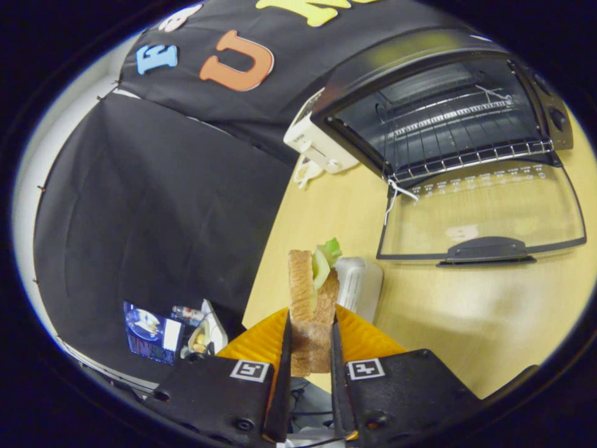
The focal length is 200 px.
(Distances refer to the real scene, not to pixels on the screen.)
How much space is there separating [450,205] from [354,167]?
0.264 meters

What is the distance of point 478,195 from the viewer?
176mm

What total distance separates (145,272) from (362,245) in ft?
2.914

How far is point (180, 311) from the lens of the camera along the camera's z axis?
0.722 metres

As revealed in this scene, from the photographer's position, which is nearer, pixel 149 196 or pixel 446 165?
pixel 446 165

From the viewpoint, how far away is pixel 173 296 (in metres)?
0.723

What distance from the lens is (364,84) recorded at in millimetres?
138

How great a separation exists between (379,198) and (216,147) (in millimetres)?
760

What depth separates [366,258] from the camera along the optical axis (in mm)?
300

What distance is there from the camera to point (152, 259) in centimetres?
68.4

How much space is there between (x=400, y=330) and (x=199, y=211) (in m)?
0.827

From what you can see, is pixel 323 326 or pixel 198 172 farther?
pixel 198 172

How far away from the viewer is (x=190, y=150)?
2.393ft

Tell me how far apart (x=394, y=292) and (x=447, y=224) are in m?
0.127

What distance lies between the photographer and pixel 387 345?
3.00 inches

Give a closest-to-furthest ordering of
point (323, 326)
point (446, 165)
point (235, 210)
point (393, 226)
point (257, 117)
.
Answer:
point (323, 326)
point (446, 165)
point (393, 226)
point (257, 117)
point (235, 210)

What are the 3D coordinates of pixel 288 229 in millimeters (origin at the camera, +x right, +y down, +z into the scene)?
(-28, 16, 544)

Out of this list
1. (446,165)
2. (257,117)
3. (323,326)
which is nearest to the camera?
(323,326)

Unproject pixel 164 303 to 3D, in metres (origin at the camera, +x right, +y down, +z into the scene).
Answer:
(-0.634, 0.415, 0.700)

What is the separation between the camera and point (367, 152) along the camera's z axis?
0.240 metres

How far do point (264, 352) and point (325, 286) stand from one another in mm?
62

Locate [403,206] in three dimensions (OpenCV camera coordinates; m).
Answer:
(0.163, -0.032, 0.282)

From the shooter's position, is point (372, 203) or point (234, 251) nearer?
point (372, 203)
